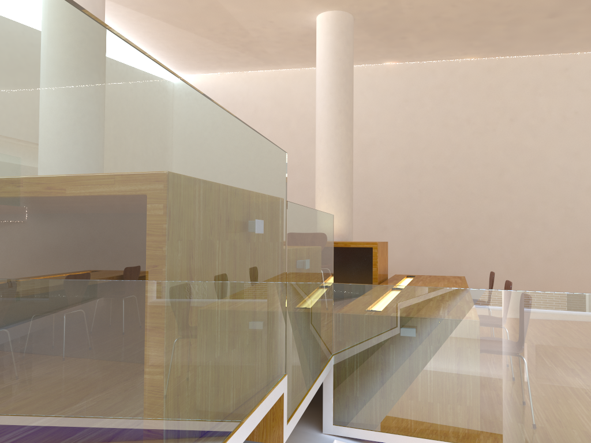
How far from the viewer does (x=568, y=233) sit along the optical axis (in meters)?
6.49

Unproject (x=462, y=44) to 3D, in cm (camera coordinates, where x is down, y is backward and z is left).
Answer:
(-224, -647, -211)

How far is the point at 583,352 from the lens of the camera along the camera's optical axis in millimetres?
2359

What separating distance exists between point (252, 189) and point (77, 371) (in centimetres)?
80

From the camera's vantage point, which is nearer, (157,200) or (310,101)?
(157,200)

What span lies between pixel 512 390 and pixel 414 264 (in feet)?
15.2

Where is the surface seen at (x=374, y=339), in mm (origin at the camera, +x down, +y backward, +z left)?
(626, -2716, -418)

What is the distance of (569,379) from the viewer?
2.38m

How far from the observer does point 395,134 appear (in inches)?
282

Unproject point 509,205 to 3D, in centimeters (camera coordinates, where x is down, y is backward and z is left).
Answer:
(-21, -671, -280)

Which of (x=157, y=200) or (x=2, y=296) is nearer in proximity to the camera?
(x=2, y=296)

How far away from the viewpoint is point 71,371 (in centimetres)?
64

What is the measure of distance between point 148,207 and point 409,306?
206 cm

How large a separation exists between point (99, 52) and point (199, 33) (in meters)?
6.16

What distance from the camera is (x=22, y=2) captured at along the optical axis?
0.56 meters

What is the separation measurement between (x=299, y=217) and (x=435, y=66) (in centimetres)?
581

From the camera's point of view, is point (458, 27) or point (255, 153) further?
point (458, 27)

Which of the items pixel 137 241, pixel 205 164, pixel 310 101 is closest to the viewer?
pixel 137 241

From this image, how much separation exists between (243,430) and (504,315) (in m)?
1.66

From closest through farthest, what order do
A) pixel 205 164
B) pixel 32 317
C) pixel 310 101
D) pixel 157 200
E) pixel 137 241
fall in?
pixel 32 317 → pixel 137 241 → pixel 157 200 → pixel 205 164 → pixel 310 101

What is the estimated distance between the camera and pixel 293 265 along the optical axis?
6.15 ft

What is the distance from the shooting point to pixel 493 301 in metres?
2.51

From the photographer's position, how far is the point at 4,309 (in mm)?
533
